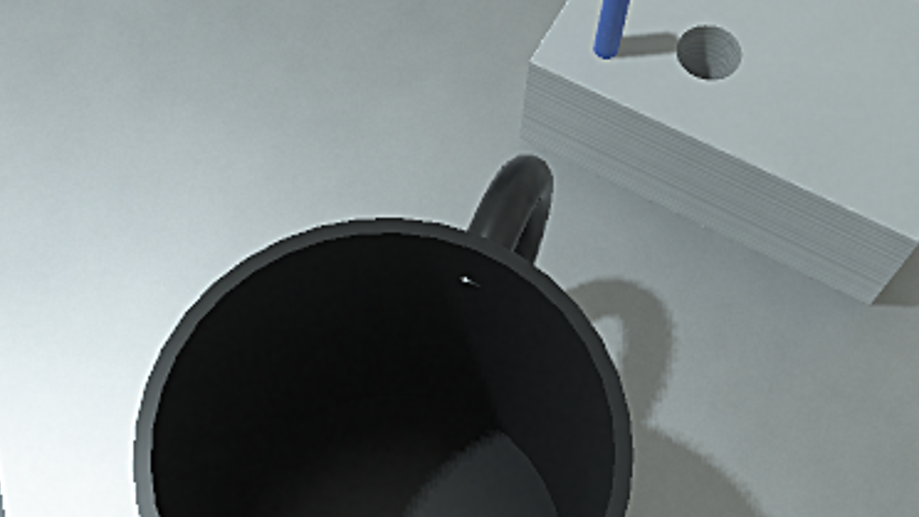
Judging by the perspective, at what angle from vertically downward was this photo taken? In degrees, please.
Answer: About 26 deg.
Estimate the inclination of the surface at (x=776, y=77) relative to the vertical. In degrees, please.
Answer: About 90 deg.
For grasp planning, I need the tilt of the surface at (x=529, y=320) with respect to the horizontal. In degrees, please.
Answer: About 90 deg.
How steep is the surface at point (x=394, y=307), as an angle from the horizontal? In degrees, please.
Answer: About 90 deg.
